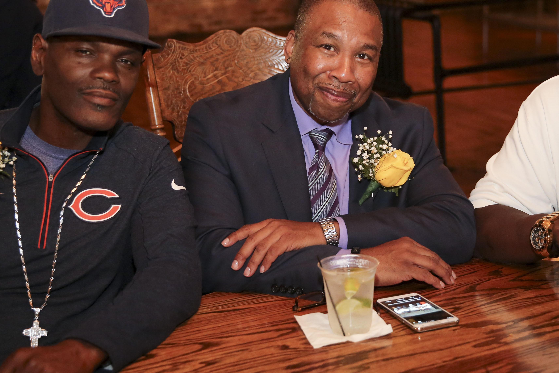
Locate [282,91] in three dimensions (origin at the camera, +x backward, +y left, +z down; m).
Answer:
(-2.16, -0.01, -0.28)

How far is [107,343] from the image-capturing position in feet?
4.45

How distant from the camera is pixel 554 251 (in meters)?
1.67

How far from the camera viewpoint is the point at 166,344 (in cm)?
147

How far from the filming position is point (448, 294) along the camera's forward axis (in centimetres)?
161

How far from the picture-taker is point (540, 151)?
199 cm

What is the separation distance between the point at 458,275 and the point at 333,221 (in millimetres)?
341

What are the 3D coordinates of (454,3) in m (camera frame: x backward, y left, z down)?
(-4.75, -1.14, -1.19)

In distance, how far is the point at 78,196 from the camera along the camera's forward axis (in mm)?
1764

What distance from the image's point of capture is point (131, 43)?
5.91 ft

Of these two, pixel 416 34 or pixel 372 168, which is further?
pixel 416 34

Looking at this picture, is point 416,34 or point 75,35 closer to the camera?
point 75,35

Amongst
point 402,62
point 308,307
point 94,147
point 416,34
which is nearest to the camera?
point 308,307

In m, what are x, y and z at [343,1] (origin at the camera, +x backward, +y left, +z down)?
(-2.04, -0.18, -0.51)

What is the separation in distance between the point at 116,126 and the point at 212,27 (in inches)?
368

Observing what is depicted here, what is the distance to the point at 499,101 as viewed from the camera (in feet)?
21.7

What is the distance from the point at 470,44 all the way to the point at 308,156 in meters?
7.39

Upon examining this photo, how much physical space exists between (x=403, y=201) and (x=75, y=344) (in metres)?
1.08

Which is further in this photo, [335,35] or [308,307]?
[335,35]

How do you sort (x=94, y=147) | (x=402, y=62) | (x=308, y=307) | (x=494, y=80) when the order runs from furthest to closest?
1. (x=494, y=80)
2. (x=402, y=62)
3. (x=94, y=147)
4. (x=308, y=307)

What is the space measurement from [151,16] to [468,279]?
9.63 meters

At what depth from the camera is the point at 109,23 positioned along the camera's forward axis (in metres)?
1.73

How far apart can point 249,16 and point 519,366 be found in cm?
1030
